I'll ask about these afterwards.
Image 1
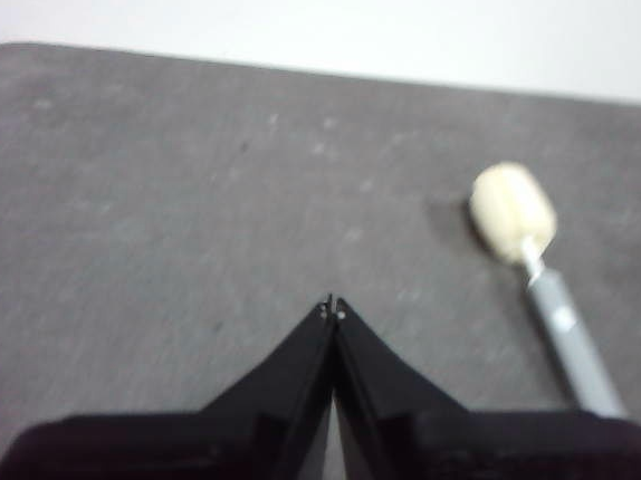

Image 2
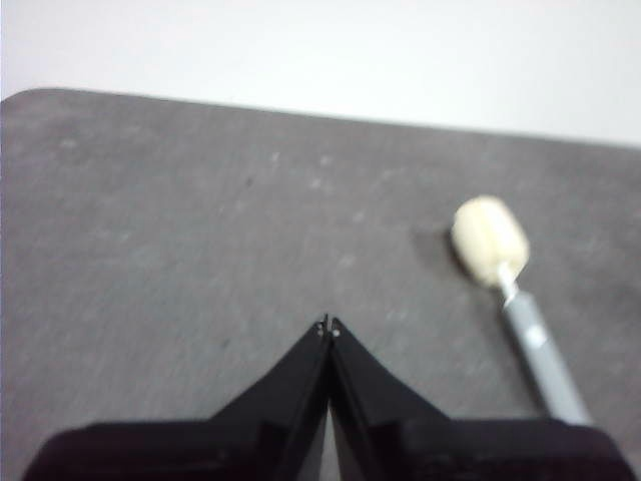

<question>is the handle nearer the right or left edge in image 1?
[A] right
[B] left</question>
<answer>A</answer>
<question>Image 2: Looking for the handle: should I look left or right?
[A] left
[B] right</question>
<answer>B</answer>
